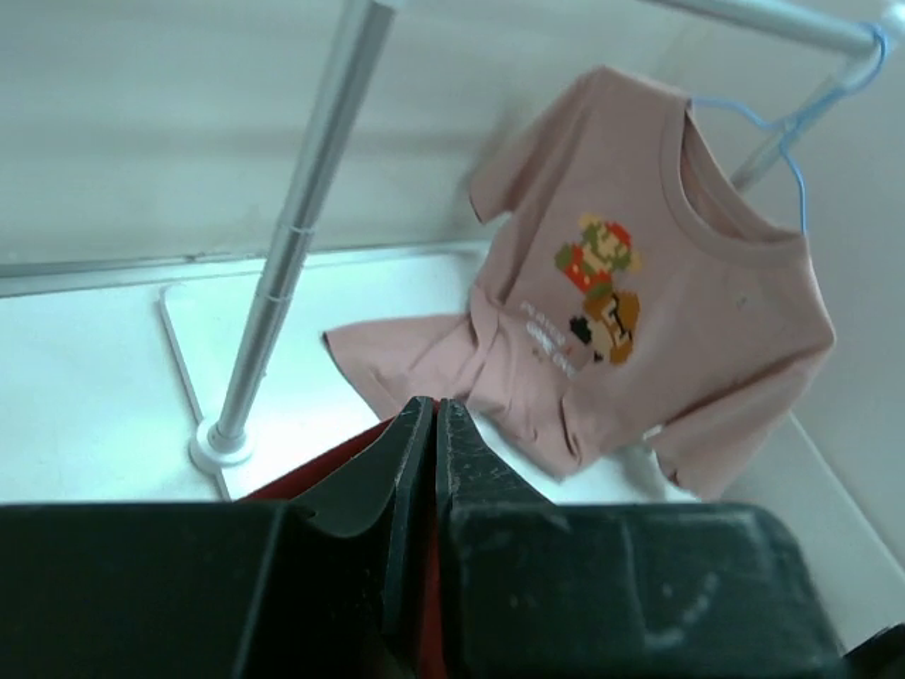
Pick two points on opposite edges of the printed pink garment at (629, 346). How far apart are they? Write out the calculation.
True size ~ 48.1 cm
Edge pixels: (471, 197), (747, 458)
Size in pixels = sqrt((747 - 471)**2 + (458 - 197)**2) = 380 px
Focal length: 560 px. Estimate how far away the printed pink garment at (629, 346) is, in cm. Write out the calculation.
Distance = focal length * true size / size in pixels = 560 * 48.1 / 380 = 70.9 cm
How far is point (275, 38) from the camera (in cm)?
49.0
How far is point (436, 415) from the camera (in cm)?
13.8
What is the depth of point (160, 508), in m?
0.03
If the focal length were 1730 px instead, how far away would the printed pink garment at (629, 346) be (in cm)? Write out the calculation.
Distance = focal length * true size / size in pixels = 1730 * 48.1 / 380 = 219.0 cm
